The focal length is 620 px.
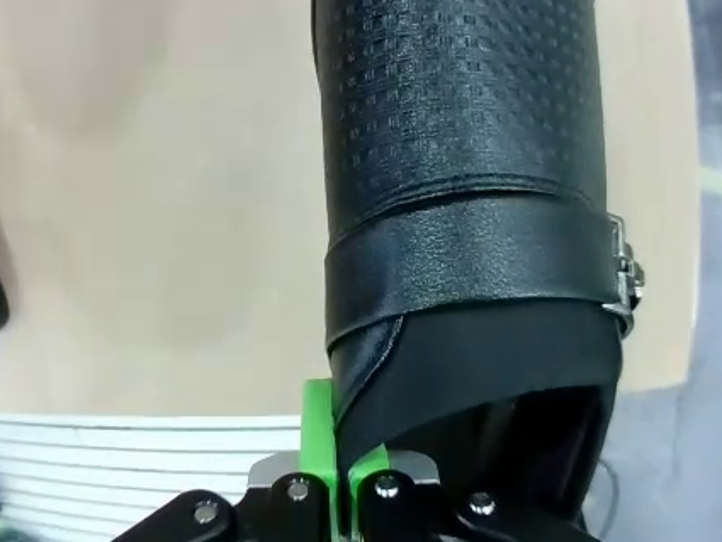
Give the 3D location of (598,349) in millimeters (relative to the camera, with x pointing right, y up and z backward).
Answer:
(44, -15, -108)

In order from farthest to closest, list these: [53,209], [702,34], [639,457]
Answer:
[639,457]
[702,34]
[53,209]

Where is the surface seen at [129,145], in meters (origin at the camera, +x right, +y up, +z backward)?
(-0.146, 0.079, -0.368)

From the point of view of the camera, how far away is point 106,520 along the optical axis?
722mm

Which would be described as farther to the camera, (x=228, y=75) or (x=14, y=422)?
(x=14, y=422)

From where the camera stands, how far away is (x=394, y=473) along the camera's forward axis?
0.376 feet

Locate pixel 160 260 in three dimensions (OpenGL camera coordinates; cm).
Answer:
(-13.3, 0.6, -39.7)

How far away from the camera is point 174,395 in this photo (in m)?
0.442

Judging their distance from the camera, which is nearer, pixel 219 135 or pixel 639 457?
pixel 219 135

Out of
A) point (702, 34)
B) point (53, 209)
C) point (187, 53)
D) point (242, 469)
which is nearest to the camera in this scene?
point (187, 53)

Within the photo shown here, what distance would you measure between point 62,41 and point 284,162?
0.551 feet

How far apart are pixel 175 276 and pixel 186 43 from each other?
153mm

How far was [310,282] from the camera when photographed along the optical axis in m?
0.389

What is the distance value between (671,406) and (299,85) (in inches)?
54.73

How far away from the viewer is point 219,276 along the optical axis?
0.396m

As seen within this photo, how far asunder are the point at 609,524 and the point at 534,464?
67.09 inches

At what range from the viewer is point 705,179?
84.4 cm

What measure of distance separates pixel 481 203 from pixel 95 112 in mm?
328

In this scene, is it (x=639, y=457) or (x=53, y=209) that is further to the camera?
(x=639, y=457)

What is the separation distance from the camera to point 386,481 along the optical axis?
0.367 ft

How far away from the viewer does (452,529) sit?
0.105 m

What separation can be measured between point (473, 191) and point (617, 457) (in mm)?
1574

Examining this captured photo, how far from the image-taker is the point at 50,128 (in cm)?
37.0
